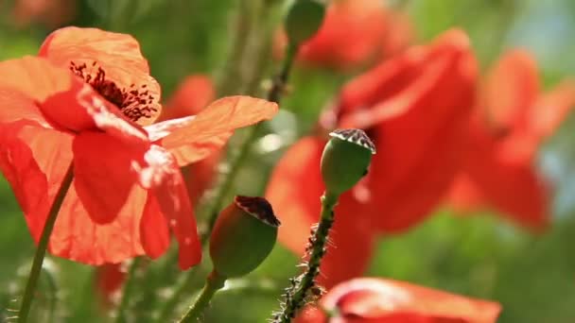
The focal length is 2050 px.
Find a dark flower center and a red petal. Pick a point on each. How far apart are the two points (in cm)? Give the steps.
Dark flower center: at (115, 94), depth ≈ 36.1 cm
Red petal: at (420, 134), depth ≈ 51.3 cm
Difference in the image plane ≈ 6.4 cm
Depth difference = 51.3 - 36.1 = 15.2 cm
Straight-line distance = √(difference in the image plane² + depth difference²) = √(6.4² + 15.2²) = 16.5 cm
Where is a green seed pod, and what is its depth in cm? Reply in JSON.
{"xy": [243, 236], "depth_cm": 33.6}
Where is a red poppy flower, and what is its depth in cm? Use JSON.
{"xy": [402, 161], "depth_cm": 52.5}
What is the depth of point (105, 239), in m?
0.353
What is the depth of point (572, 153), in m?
0.708
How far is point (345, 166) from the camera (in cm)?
34.0
